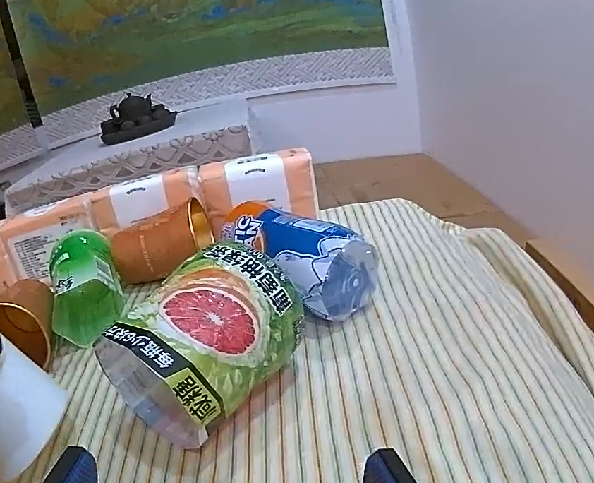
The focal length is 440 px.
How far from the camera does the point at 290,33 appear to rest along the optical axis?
5.363ft

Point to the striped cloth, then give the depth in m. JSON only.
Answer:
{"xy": [368, 413], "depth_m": 0.234}

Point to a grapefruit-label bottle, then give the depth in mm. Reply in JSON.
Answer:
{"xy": [206, 335], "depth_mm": 204}

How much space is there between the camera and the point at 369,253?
0.311m

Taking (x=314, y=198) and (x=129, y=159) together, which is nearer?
(x=314, y=198)

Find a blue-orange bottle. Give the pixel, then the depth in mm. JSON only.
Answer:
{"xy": [312, 258], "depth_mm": 295}

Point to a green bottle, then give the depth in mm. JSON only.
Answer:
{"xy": [82, 289], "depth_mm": 303}

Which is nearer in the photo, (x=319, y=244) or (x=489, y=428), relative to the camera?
(x=489, y=428)

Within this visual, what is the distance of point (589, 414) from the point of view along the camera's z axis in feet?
0.702

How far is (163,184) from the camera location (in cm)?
42.4

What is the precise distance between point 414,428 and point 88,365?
0.793 feet

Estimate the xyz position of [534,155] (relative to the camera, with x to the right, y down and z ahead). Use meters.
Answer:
(0.656, -0.266, 1.065)

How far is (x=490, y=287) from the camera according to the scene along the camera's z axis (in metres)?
0.346

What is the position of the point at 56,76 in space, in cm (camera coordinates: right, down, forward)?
(-96.3, -75.5, 155.4)

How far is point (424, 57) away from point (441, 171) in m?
0.475

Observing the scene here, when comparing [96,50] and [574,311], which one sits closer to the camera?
[574,311]

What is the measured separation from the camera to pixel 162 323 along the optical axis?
7.88 inches

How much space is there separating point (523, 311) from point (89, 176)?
3.527 feet

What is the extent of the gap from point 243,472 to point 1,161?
6.476 feet

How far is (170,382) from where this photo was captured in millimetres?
182

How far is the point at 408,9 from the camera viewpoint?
1602 millimetres
